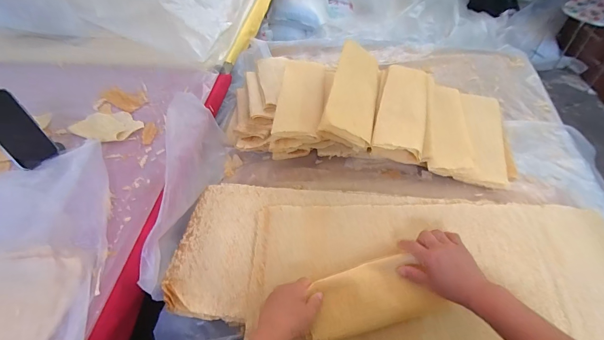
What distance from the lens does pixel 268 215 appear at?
25.20 inches

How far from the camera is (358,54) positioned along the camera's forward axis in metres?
0.748

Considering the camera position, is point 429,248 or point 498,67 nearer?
point 429,248

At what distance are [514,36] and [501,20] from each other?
132 millimetres

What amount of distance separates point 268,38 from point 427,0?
0.907 metres

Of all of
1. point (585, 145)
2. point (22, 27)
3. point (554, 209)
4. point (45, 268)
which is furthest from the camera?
point (22, 27)

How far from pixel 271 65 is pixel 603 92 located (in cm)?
162.8

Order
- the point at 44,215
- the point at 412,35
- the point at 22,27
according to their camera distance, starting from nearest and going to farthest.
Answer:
the point at 44,215 < the point at 22,27 < the point at 412,35

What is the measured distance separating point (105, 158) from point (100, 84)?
0.301 m

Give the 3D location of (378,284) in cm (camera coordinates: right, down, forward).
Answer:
(12.7, 19.0, 52.2)

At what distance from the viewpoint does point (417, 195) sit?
661 mm

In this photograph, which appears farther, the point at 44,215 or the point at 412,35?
the point at 412,35

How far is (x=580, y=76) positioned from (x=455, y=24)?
0.673 m

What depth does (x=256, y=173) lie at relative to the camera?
75.9 cm

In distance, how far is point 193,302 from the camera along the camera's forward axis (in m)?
0.547

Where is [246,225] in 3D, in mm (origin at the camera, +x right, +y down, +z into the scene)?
(-110, 110, 629)

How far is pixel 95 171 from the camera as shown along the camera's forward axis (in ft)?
2.128

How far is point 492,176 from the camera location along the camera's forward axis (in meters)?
0.673

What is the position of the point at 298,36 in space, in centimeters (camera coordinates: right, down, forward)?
(-2.1, -80.7, 190.0)

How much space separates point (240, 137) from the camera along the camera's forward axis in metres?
0.819

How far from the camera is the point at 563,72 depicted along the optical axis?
5.411 ft

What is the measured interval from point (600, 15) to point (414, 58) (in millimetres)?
983

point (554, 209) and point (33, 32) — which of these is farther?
point (33, 32)
